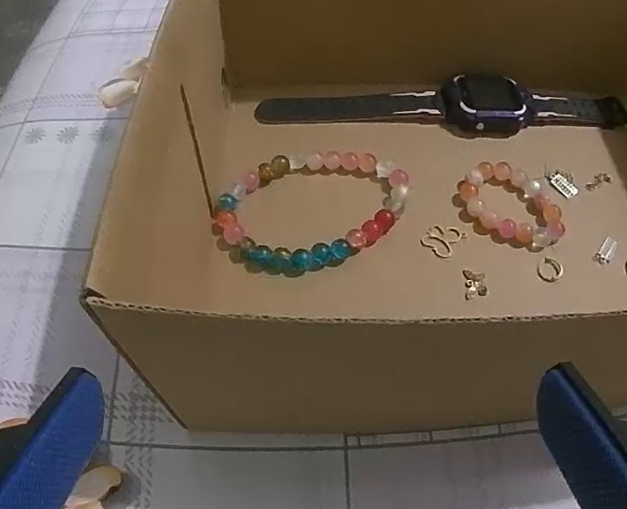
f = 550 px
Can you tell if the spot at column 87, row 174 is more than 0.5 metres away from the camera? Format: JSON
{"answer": false}
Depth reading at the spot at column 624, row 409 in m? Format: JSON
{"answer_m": 0.213}
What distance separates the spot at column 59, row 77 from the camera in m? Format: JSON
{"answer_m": 0.347}
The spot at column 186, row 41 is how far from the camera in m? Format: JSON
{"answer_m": 0.208}
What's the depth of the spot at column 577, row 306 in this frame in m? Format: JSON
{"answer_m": 0.243}
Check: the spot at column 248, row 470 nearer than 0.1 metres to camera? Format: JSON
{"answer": false}
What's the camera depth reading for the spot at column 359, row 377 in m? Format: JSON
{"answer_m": 0.156}
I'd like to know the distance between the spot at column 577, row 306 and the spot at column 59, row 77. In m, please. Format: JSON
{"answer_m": 0.361}
